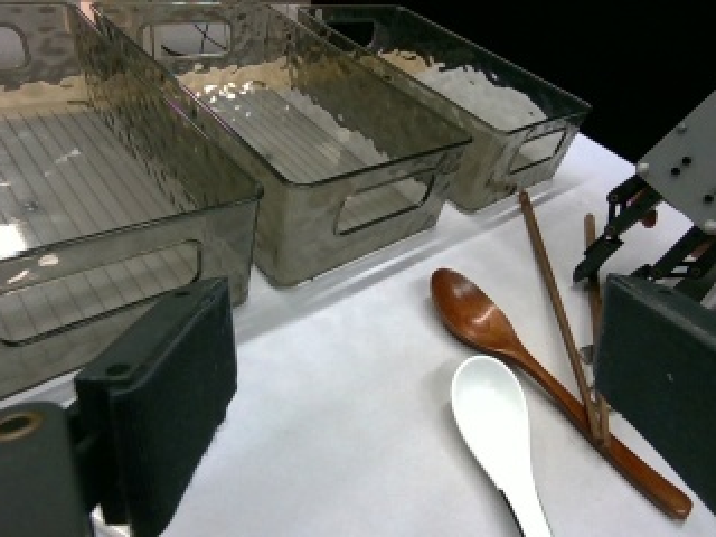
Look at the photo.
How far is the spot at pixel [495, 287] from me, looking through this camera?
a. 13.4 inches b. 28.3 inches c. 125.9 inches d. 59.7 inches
a
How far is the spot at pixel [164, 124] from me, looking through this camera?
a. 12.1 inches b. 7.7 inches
a
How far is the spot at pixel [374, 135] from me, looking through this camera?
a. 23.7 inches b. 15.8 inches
b
